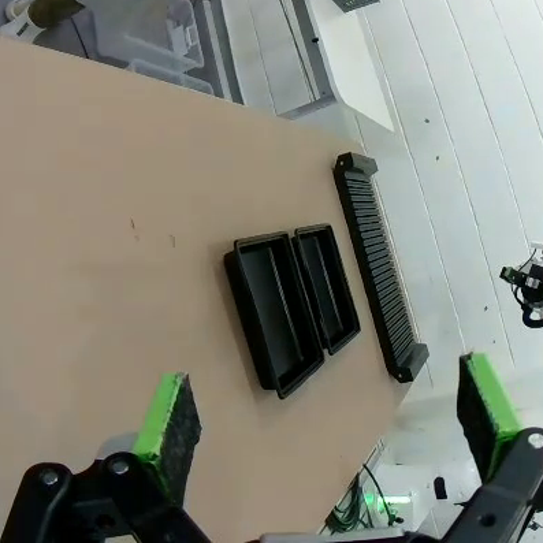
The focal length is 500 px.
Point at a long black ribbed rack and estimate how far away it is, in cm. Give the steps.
Pixel: (406, 354)
Endpoints: (350, 154), (413, 379)
Size in pixels = sqrt((413 - 350)^2 + (379 - 154)^2) = 234 px
Physical size ≈ 47.5 cm
Depth = focal length * physical size / size in pixels = 500 * 47.5 / 234 = 101.5 cm
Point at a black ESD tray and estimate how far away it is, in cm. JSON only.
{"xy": [261, 263], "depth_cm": 63.4}
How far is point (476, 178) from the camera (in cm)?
200.8
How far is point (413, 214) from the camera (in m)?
2.12
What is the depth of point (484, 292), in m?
2.02
